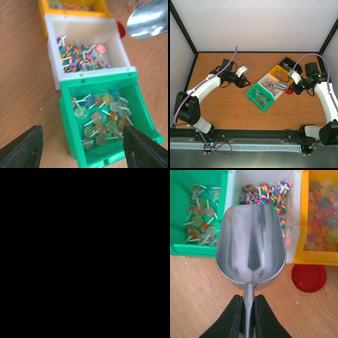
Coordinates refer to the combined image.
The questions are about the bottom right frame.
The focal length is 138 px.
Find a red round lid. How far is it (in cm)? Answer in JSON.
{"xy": [309, 278], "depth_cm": 26.6}
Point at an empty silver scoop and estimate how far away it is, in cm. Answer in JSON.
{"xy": [251, 245], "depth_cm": 11.0}
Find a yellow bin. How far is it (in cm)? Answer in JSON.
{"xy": [303, 240], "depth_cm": 20.9}
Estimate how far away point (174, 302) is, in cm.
29.3
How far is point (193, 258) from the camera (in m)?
0.301
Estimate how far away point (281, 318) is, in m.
0.264
